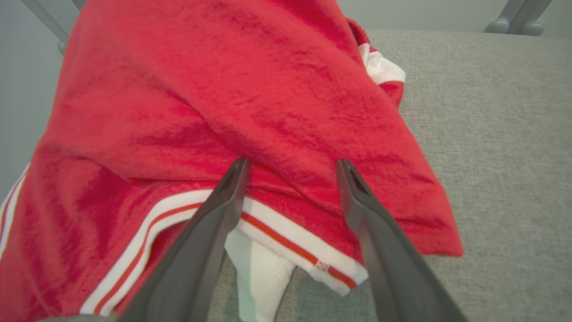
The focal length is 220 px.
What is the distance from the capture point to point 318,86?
91 mm

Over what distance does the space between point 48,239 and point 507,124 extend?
26.6 centimetres

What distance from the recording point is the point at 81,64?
100 mm

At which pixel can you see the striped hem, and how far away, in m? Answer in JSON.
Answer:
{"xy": [286, 228], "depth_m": 0.095}

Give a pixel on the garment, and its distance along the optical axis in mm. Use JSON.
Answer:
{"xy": [232, 103], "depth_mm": 88}

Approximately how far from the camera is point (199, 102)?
8.6cm

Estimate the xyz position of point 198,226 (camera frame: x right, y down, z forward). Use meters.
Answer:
(-0.028, 0.023, 0.069)

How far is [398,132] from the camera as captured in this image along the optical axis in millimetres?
93

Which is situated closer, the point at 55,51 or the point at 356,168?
the point at 356,168

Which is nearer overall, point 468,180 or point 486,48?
point 468,180

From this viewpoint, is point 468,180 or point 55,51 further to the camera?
point 55,51

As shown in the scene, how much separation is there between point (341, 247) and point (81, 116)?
12.7 centimetres

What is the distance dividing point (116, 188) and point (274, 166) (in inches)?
3.08

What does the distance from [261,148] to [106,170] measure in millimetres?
74

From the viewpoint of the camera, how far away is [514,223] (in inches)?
4.03

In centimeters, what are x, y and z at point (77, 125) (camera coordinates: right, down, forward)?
(-9.0, -1.2, 9.1)

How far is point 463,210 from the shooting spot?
0.358 ft

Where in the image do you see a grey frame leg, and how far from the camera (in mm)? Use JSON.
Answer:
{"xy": [519, 20], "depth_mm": 389}

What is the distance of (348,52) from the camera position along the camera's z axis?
0.335 ft

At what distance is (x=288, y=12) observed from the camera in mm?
92
